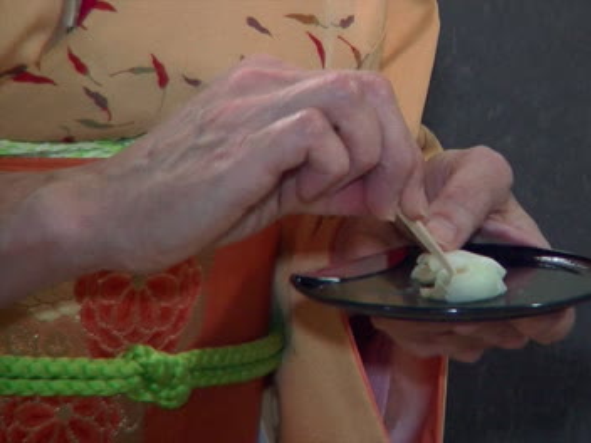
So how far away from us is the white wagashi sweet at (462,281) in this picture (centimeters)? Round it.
84 centimeters, roughly.
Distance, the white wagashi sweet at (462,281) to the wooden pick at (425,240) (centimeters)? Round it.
About 4 centimeters apart.
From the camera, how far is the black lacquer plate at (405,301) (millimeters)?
The black lacquer plate at (405,301) sits about 830 millimeters away.
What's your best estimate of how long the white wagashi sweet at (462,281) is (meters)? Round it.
I'd guess 0.05 meters.
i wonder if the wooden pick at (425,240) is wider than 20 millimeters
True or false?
false
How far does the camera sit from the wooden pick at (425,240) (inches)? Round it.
The wooden pick at (425,240) sits about 34 inches away.
